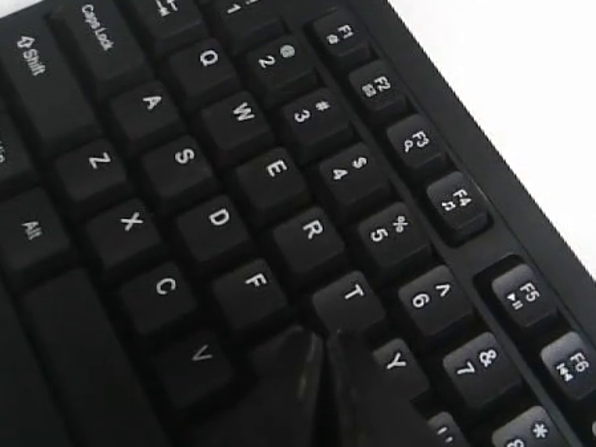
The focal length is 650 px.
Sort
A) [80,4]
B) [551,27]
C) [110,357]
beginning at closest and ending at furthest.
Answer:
[110,357] → [80,4] → [551,27]

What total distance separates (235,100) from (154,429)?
0.278 ft

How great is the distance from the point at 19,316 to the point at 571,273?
0.135m

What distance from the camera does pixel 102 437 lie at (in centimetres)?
14.6

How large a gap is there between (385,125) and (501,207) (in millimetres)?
37

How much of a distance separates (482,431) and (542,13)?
0.141m

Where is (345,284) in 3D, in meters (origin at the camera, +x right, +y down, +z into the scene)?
(0.012, 0.015, 0.158)

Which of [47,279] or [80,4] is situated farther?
[80,4]

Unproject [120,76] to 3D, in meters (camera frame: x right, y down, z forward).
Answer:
(-0.047, -0.039, 0.177)

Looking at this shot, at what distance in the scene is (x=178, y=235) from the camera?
161mm

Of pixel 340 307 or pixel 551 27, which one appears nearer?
pixel 340 307

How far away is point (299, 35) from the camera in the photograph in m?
0.185

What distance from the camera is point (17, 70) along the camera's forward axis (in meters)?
0.177

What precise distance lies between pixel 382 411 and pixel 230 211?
8.8 cm

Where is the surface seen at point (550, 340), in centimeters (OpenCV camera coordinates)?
(6.0, 2.8, 15.4)

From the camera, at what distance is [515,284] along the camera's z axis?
0.158 metres

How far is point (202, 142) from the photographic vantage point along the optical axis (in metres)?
0.173

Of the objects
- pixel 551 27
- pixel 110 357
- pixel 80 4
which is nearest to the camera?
pixel 110 357

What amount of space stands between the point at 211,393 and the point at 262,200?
48mm

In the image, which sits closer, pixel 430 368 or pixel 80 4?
pixel 430 368

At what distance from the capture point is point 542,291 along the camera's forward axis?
158 mm

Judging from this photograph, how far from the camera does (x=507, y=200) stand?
16.9 cm

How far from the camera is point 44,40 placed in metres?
0.180
